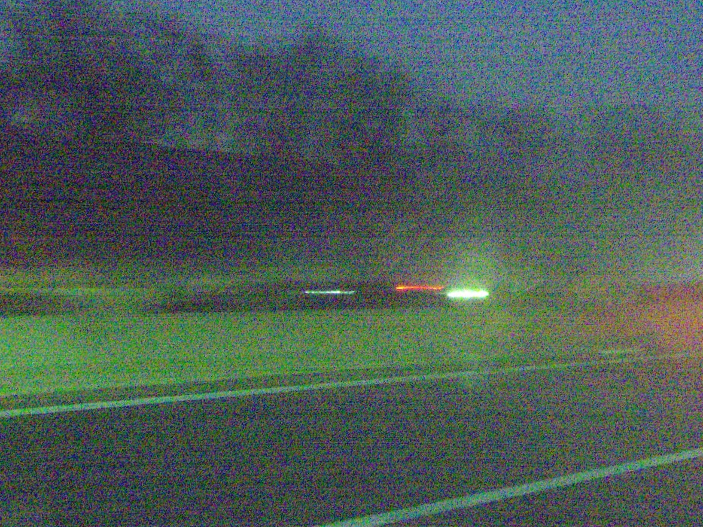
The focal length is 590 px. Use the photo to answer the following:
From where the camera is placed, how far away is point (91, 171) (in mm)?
37109

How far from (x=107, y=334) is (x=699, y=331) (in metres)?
12.7

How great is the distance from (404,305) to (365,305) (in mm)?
746

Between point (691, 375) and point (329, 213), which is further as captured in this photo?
point (329, 213)

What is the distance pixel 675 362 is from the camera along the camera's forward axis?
975cm

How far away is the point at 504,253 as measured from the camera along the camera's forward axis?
4700 cm

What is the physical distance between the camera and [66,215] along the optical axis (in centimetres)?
3362

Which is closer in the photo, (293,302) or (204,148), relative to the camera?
(293,302)

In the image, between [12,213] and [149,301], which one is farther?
[12,213]

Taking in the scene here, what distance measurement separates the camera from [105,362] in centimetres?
782

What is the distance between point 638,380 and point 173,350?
6537 millimetres

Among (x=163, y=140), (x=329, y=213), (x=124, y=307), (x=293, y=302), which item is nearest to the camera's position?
(x=124, y=307)

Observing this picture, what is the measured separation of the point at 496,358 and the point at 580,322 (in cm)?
252

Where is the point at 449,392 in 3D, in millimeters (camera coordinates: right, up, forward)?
(1211, -1520, 7137)

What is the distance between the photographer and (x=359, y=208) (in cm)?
4115

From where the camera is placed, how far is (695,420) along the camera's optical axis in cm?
593

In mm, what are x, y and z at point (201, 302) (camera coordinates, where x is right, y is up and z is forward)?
(-2179, -562, 8719)

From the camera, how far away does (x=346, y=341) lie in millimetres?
9406

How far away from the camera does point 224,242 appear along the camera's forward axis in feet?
121

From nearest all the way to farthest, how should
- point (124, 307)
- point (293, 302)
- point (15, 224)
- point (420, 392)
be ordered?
point (420, 392)
point (124, 307)
point (293, 302)
point (15, 224)

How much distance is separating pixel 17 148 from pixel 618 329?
44.4 meters

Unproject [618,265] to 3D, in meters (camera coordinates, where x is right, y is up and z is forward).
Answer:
(24.29, -0.16, 52.37)

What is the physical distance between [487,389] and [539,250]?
4315 cm
